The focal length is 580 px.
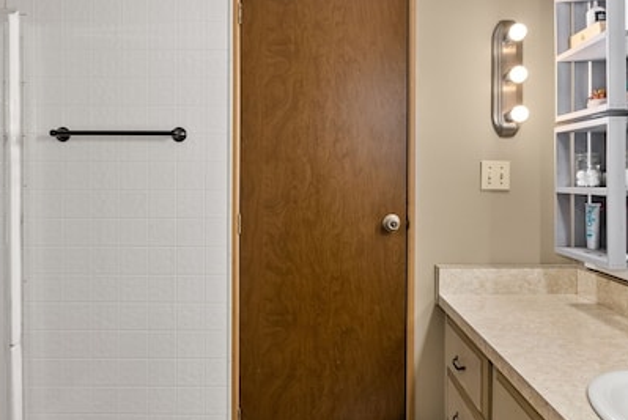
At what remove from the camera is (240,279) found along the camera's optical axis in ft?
7.53

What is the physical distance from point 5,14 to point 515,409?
2.20m

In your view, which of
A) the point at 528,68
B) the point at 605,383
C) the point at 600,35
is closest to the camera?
the point at 605,383

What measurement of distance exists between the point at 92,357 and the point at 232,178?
887 millimetres

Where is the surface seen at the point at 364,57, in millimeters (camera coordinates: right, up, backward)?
(195, 591, -2232)

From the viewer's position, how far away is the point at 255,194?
2.27m

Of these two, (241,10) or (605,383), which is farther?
(241,10)

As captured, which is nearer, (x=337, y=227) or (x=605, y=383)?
(x=605, y=383)

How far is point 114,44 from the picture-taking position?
225 cm

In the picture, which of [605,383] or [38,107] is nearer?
[605,383]

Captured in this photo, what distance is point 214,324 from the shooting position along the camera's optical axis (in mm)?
2297

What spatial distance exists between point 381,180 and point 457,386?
79cm

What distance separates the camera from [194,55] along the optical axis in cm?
225

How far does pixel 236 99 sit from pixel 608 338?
59.0 inches

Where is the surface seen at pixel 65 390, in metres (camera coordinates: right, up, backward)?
(-0.97, -0.70, -2.32)

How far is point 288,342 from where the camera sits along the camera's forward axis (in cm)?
229

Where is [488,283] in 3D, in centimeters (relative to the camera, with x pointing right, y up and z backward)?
(66, -28, -221)

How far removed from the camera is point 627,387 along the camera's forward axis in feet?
4.05

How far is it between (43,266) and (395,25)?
166 centimetres

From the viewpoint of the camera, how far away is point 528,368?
1364 mm

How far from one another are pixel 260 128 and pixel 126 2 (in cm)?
71

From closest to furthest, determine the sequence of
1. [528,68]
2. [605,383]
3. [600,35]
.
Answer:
[605,383] → [600,35] → [528,68]

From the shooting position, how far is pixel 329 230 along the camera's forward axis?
89.3 inches
